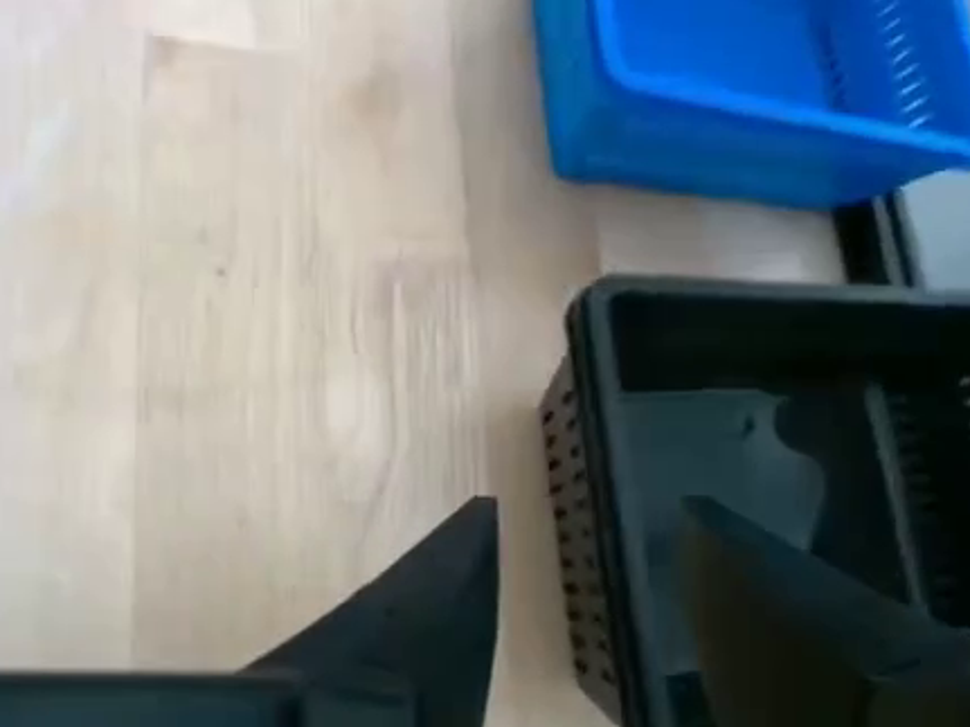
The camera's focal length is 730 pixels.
Query: Is 11 cm more than the distance from the fingertips to the blue basket at (806, 140)? (Y/N)
Result: N
Query: Can you see if the black basket at (856, 392) is left of the fingertips? (Y/N)
Result: N
Query: Along the gripper's pointing direction, would the black basket at (856, 392) lie beyond a 6 cm advance? (Y/N)
Result: Y
